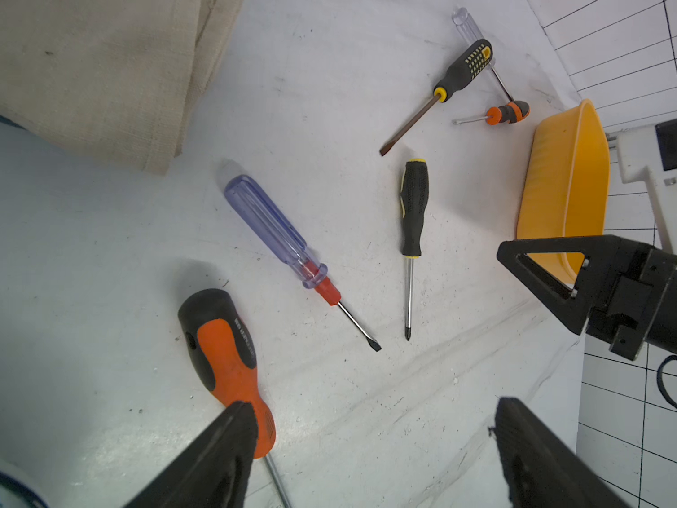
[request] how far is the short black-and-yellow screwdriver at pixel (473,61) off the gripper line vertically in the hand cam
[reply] 0.100 metres up
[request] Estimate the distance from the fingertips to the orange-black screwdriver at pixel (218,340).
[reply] 0.097 metres
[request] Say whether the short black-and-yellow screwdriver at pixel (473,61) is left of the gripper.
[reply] no
